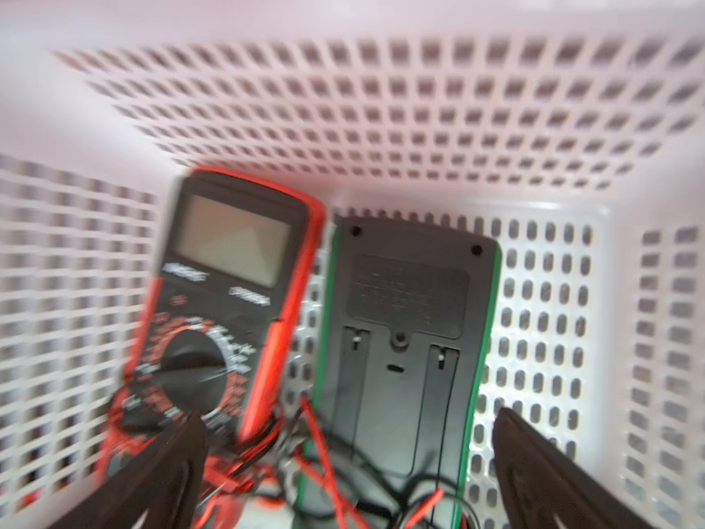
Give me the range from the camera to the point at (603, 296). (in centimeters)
Approximately 16.6 cm.
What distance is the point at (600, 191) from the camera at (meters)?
About 0.154 m.
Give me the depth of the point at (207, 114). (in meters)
Maybe 0.134 m.
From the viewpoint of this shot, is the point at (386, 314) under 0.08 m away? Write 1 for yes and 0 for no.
0
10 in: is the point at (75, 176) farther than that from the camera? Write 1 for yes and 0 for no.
0
